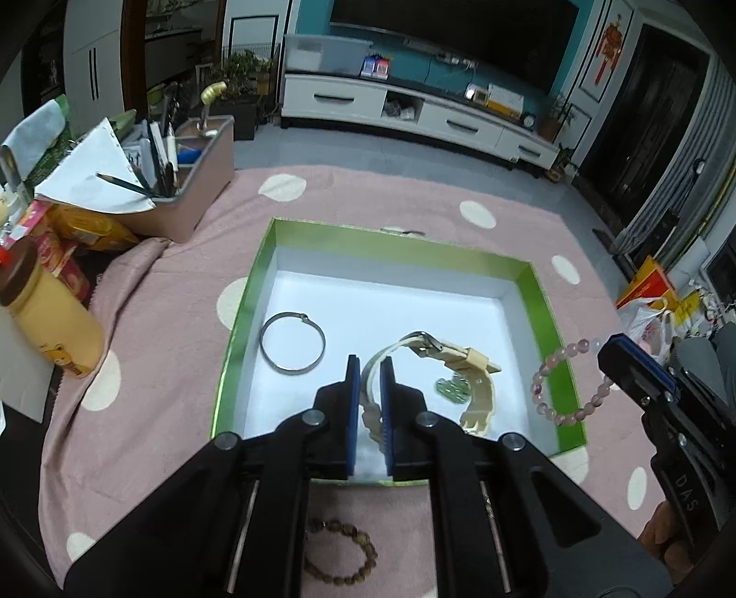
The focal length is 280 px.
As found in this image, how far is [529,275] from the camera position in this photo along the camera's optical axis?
27.7 centimetres

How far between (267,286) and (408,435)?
21.5 cm

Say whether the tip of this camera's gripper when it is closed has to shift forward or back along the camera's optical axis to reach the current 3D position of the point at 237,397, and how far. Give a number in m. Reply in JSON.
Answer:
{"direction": "forward", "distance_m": 0.043}

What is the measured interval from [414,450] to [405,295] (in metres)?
0.242

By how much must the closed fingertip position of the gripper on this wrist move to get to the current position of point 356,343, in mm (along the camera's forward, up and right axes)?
(130, -14, -10)

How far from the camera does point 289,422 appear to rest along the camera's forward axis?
3.06 inches

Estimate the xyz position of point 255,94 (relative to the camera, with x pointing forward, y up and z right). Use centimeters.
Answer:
(129.5, 117.8, -67.8)

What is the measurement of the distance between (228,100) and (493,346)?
177.6 cm

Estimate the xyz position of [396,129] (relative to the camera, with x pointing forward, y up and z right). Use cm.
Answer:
(156.8, 102.3, 18.0)

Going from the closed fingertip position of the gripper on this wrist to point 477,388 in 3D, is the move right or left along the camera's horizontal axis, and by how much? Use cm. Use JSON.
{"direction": "right", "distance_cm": 5.9}

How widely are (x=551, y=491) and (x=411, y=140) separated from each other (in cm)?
194.2

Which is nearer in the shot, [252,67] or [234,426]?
[234,426]

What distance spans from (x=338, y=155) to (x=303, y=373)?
55.63 inches

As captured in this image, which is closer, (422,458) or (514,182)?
(422,458)

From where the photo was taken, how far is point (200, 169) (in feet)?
0.903

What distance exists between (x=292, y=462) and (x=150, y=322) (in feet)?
0.845

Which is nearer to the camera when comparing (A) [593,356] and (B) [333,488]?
(B) [333,488]

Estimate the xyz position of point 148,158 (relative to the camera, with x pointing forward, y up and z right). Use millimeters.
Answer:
(234, 160, -264)

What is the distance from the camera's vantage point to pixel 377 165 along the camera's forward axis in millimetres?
1390

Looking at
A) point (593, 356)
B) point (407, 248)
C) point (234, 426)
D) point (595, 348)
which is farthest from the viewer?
point (593, 356)

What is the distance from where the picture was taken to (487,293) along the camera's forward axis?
32.2 cm

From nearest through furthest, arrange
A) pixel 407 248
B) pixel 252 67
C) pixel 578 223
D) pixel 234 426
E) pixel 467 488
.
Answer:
pixel 467 488
pixel 234 426
pixel 407 248
pixel 252 67
pixel 578 223

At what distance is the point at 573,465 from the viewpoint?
0.685 ft

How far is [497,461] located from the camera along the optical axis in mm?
62

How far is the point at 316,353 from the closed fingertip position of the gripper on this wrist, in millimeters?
125

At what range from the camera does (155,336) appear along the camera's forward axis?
0.215 meters

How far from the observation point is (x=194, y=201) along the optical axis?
0.938ft
